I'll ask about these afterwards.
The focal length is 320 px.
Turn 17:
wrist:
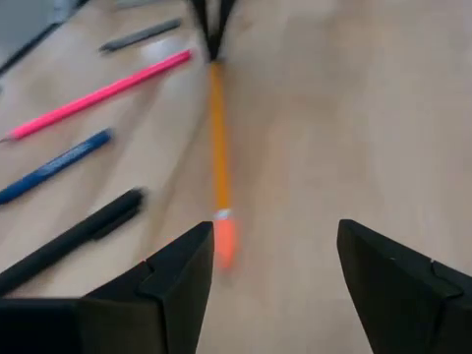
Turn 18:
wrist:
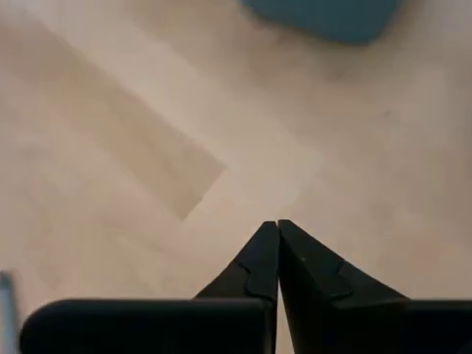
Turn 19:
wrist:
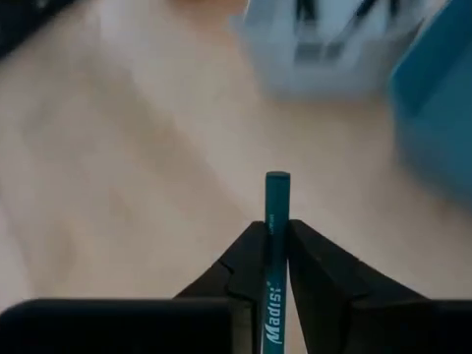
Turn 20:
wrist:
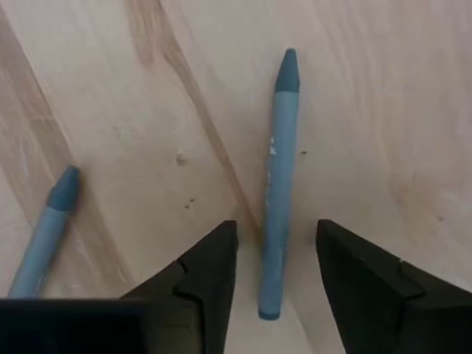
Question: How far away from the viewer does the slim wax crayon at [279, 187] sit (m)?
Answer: 0.100 metres

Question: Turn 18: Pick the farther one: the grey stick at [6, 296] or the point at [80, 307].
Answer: the grey stick at [6, 296]

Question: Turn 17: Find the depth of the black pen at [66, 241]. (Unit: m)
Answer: 0.167 metres

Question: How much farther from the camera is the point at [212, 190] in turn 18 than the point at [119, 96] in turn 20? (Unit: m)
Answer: 0.118 metres

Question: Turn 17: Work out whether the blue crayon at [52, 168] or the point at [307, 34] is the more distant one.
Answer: the point at [307, 34]

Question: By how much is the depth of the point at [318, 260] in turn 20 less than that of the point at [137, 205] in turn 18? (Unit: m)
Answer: 0.118 metres

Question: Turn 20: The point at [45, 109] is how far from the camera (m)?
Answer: 0.100 metres

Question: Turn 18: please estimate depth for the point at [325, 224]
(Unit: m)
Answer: 0.198 metres

